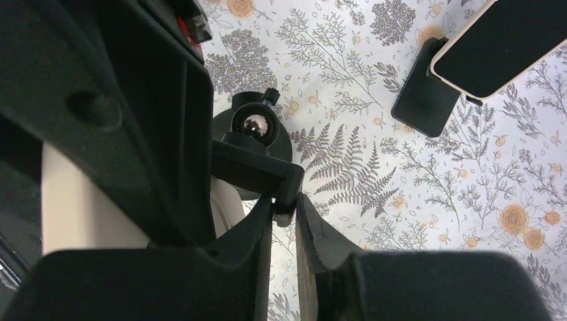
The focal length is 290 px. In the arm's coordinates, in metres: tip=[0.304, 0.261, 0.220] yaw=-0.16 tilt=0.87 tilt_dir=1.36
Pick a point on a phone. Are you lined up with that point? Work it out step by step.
Phone: pixel (514, 31)
Spot straight below the gripper: (284, 199)
Offset right in the image ≈ 0.210 m
Offset up in the image ≈ 0.134 m
Image right, in the arm's axes = (cos(yaw), sin(yaw)) = (cos(-0.16), sin(-0.16)) = (0.987, -0.159)
Image up, in the arm's axes = (-sin(yaw), cos(yaw)) = (0.159, 0.987)
Move = offset right · image right + offset up · image up = 0.210 · (0.987, -0.159) + 0.134 · (0.159, 0.987) = (0.229, 0.099) m
Target = tip + move = (0.304, 0.261) + (0.229, 0.099) = (0.533, 0.360) m
Length of the move = √(0.229² + 0.099²) = 0.249 m
Lined up (within 0.02 m)? 0.249 ≥ 0.02, so no
